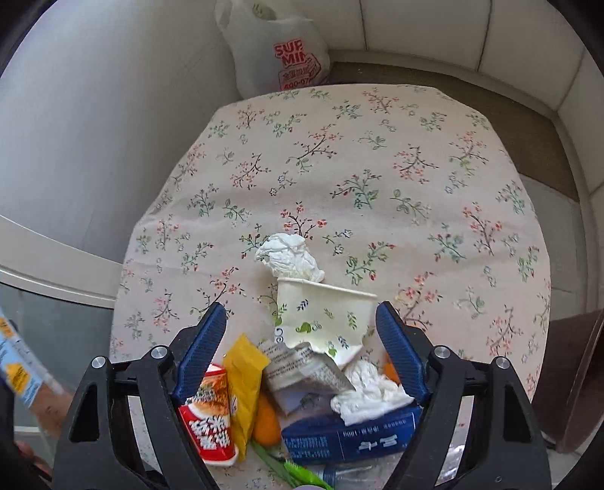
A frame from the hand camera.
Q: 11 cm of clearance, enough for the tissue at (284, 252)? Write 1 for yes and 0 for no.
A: 1
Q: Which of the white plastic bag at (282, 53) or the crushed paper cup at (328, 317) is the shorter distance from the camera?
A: the crushed paper cup
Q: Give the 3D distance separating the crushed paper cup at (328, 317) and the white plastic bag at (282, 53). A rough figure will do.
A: 68 cm
